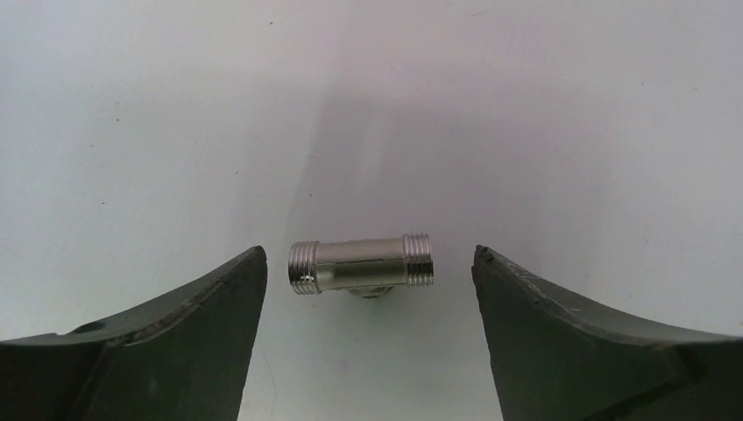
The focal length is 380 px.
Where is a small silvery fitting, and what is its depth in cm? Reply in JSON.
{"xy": [364, 267], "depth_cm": 13.3}
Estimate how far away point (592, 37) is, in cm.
17.9
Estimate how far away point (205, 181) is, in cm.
18.1
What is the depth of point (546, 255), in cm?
15.9
